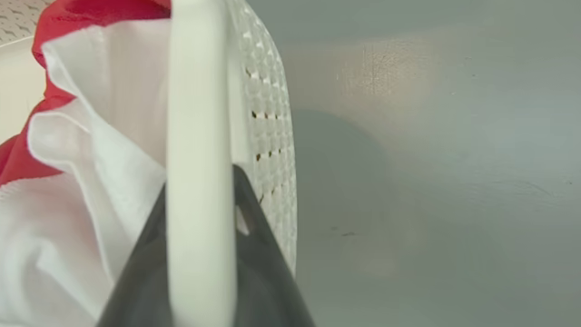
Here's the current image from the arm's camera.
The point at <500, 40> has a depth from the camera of 13.3 inches.
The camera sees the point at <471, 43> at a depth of 13.5 inches.
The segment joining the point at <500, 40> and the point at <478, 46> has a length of 0.6 inches.
